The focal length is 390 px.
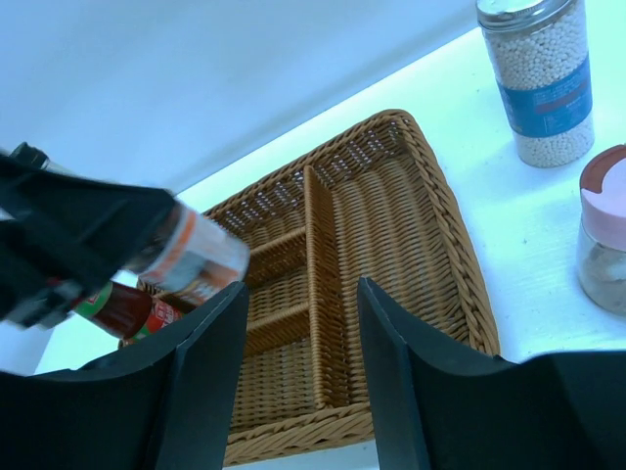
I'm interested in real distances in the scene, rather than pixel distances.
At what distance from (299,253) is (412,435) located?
34.0cm

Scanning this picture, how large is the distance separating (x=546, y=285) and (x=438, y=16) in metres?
0.41

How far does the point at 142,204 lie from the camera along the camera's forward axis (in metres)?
0.23

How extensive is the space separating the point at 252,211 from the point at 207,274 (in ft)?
0.69

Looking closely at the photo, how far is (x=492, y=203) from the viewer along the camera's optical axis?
34.1 cm

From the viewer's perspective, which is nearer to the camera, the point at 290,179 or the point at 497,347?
the point at 497,347

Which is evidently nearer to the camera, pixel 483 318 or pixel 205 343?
pixel 205 343

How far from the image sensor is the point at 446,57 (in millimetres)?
487

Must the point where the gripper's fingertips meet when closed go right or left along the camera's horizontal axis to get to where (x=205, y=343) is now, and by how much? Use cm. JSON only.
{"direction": "left", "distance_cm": 2.1}

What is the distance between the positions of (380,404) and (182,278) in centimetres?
20.8

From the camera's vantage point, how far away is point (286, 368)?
36.5 centimetres

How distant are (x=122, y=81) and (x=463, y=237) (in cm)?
56.3

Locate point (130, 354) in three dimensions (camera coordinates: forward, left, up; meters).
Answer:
(0.079, 0.038, -0.024)

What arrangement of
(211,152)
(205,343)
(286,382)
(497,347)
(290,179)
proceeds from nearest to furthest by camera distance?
(205,343) < (497,347) < (286,382) < (290,179) < (211,152)

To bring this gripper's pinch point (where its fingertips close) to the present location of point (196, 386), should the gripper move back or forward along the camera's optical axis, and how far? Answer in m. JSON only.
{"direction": "back", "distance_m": 0.064}

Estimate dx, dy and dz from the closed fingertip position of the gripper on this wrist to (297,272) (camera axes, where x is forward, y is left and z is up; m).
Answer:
(0.272, 0.013, -0.018)

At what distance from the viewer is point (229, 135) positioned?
0.68m

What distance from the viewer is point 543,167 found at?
13.01 inches

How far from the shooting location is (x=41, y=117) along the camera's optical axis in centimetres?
64.0

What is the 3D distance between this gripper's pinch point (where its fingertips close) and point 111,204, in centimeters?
13.9

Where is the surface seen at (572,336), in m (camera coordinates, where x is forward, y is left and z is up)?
(0.255, -0.173, -0.066)

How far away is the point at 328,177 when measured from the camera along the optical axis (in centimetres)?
44.6

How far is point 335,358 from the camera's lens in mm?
307

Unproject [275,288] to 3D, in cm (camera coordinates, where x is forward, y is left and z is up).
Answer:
(42.9, 4.4, -5.5)

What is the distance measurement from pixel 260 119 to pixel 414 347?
0.62 meters

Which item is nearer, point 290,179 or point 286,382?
point 286,382

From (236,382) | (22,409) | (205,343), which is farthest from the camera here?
(236,382)
